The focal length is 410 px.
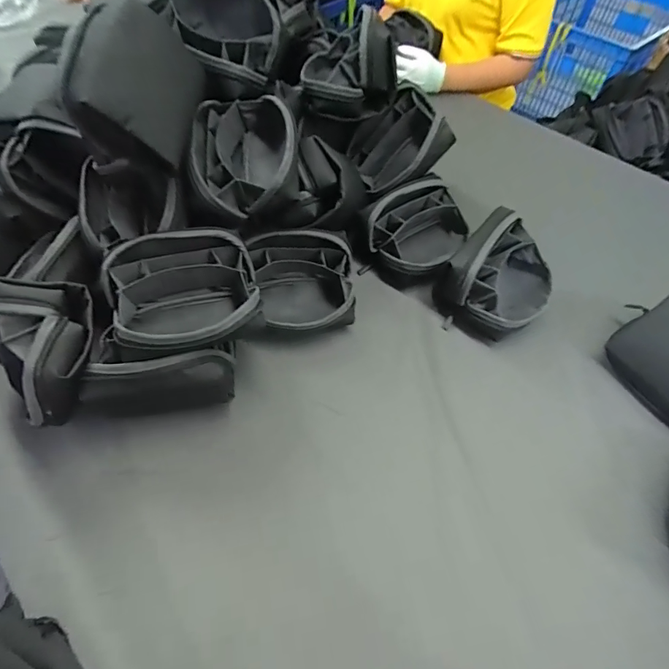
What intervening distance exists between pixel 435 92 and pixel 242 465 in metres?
1.022

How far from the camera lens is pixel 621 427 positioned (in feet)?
1.796

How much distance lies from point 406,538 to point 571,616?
0.179m

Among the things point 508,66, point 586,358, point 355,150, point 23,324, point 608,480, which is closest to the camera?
point 23,324

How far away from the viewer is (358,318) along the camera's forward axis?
61.8 centimetres

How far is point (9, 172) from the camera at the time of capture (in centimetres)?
65.3

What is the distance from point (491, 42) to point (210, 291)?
3.413 feet

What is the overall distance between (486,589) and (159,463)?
413mm

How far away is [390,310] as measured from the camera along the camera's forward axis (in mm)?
627

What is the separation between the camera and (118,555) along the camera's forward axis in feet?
1.528

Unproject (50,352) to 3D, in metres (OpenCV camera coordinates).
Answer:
(-0.312, 0.020, 0.450)

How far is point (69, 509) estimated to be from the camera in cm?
48.9

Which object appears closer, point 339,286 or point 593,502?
point 593,502

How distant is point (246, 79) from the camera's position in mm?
611

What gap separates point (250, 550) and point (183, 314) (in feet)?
0.988

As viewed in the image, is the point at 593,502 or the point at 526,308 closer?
the point at 593,502

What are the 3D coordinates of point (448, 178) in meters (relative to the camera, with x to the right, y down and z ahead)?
(0.272, -0.371, 0.973)

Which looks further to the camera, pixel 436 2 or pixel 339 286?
pixel 436 2

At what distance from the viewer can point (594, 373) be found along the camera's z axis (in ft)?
1.923

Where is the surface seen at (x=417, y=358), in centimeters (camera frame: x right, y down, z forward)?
(12.0, 3.4, 59.0)

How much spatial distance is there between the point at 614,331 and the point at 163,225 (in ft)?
2.130

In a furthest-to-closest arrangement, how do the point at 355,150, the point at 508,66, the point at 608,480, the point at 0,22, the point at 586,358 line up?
the point at 0,22 > the point at 508,66 > the point at 355,150 > the point at 586,358 > the point at 608,480

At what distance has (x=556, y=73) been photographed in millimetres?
2298
